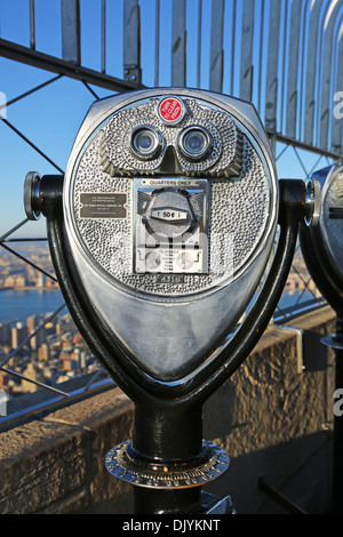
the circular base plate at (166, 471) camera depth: 121 centimetres.
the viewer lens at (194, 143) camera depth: 118 centimetres.
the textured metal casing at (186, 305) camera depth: 118 centimetres.
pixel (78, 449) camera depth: 156 centimetres.
